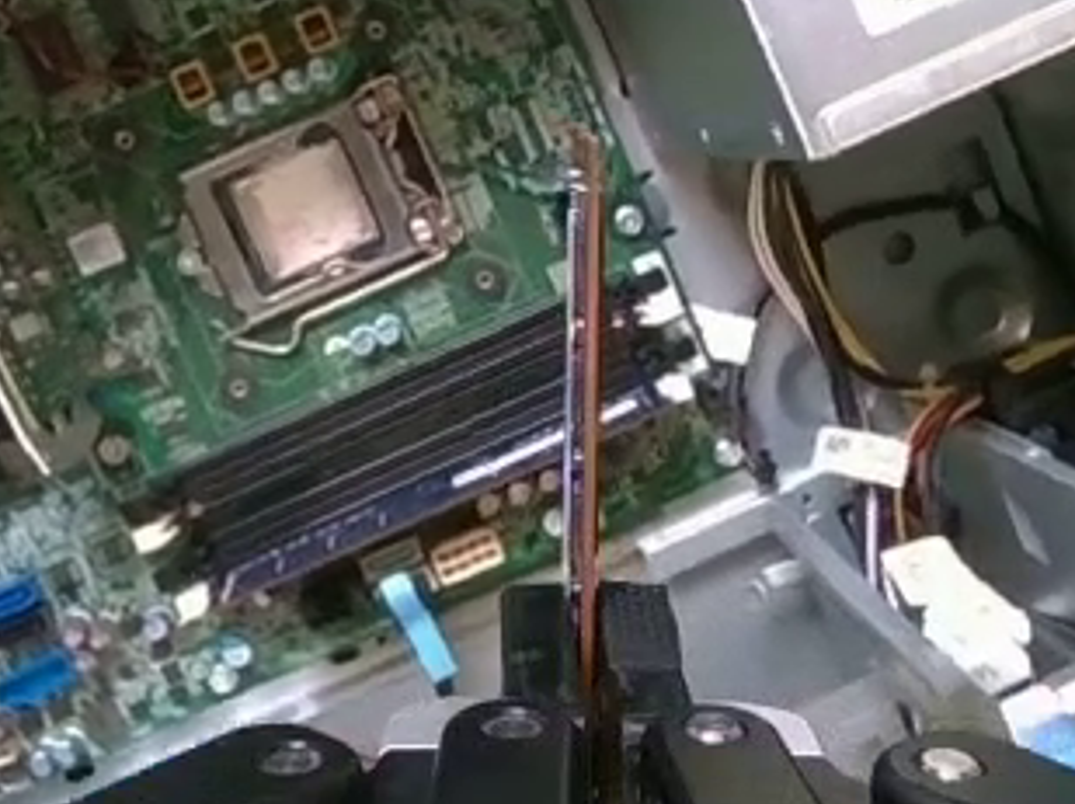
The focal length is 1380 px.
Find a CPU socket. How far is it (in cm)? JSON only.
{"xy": [321, 210], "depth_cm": 37.7}
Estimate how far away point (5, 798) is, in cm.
39.3
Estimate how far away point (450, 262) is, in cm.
38.6
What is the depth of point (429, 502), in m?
0.365
